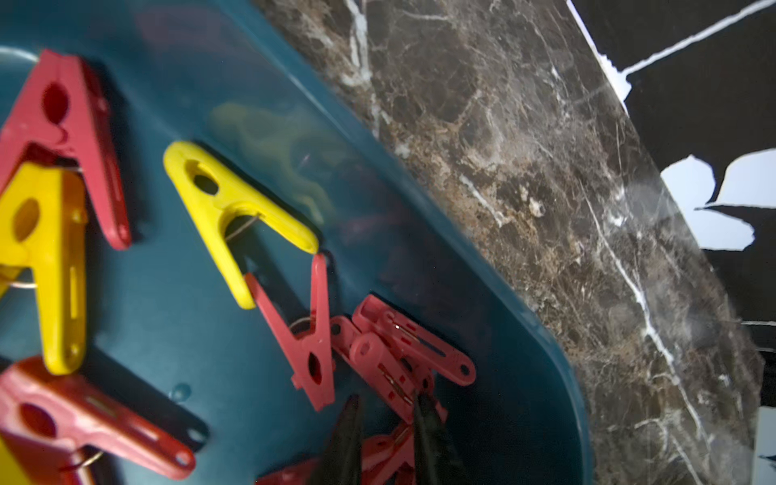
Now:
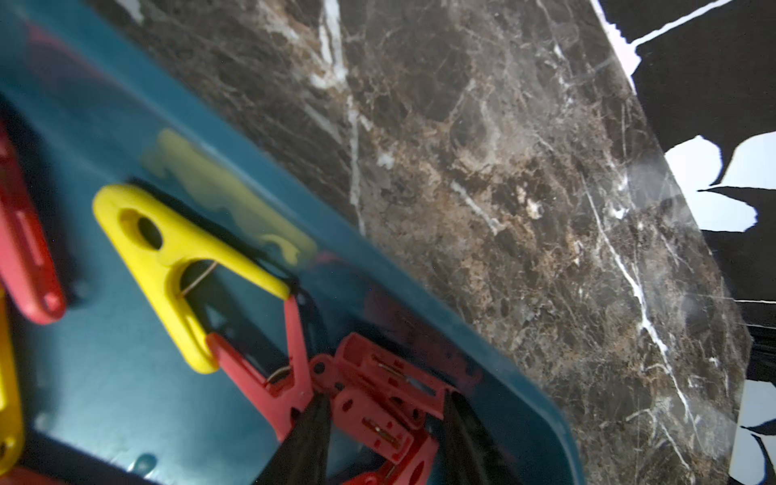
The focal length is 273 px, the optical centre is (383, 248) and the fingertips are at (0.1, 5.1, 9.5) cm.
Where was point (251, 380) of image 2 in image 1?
[280, 321]
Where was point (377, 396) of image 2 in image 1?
[391, 349]
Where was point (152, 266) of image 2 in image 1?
[209, 208]
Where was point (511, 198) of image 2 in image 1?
[515, 195]
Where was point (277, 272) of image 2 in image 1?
[308, 228]
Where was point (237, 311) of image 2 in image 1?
[268, 261]
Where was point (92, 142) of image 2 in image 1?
[168, 107]
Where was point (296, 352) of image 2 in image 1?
[319, 303]
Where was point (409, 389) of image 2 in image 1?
[421, 349]
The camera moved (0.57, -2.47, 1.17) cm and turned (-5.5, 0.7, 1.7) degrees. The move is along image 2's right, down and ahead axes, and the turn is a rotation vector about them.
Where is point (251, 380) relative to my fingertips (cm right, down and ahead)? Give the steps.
In image 1: (280, 321)
Lens distortion: small
Corrected for the turn = (280, 321) rotated by (5.5, -0.7, -1.7) degrees = (280, 297)
Parallax in y = 297 - 380 = -83 px
Pixels from centre = 297 - 248 = 49 px
Depth = (focal length * move down - pixels from centre * move ahead) / parallax = (273 * (-2.47) - 49 * 1.17) / (-83) = (-674.31 - 57.33) / (-83) = -731.64 / (-83) = 8.8 cm
Right of the camera ~ -4.3 cm
Down from the camera ~ 4.0 cm
From the fingertips = (right, down, depth) - fingertips = (-4.3, 4.0, 8.8) - (0.1, 5.1, 9.5) = (-4.4, -1.1, -0.7) cm
Between the fingers? maybe
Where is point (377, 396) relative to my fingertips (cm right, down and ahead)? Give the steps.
In image 1: (391, 349)
Lens distortion: small
Corrected for the turn = (391, 349) rotated by (5.5, -0.7, -1.7) degrees = (390, 320)
Parallax in y = 320 - 396 = -76 px
Pixels from centre = 320 - 248 = 72 px
Depth = (focal length * move down - pixels from centre * move ahead) / parallax = (273 * (-2.47) - 72 * 1.17) / (-76) = (-674.31 - 84.24) / (-76) = -758.55 / (-76) = 10.0 cm
Right of the camera ~ -0.2 cm
Down from the camera ~ 5.0 cm
From the fingertips = (right, down, depth) - fingertips = (-0.2, 5.0, 10.0) - (0.1, 5.1, 9.5) = (-0.3, -0.1, 0.5) cm
Between the fingers? yes
